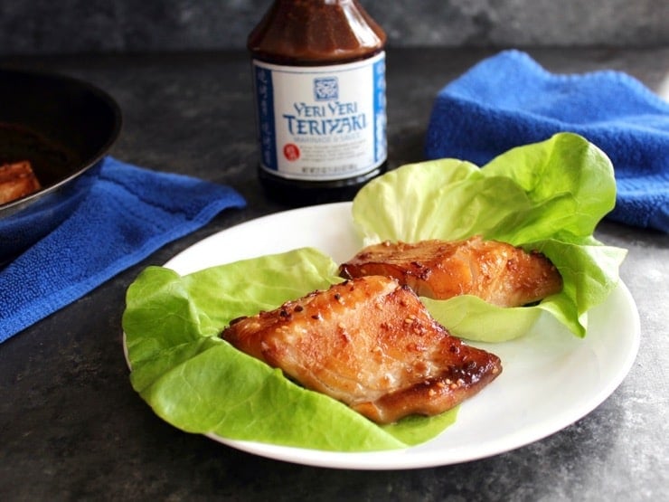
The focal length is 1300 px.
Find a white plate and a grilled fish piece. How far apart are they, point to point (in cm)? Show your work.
White plate: at (487, 416), depth ≈ 56.2 cm
Grilled fish piece: at (368, 349), depth ≈ 58.0 cm
Difference across the image ≈ 5.8 cm
Depth difference = 58.0 − 56.2 = 1.8 cm
Distance = √(difference across the image² + depth difference²) = √(5.8² + 1.8²) = 6.1 cm
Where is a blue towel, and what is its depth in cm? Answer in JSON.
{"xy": [554, 108], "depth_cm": 90.8}
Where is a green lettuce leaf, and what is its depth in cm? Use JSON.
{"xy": [234, 375], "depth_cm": 56.1}
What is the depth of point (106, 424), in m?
0.593
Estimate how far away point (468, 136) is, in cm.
87.0
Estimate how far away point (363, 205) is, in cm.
72.9
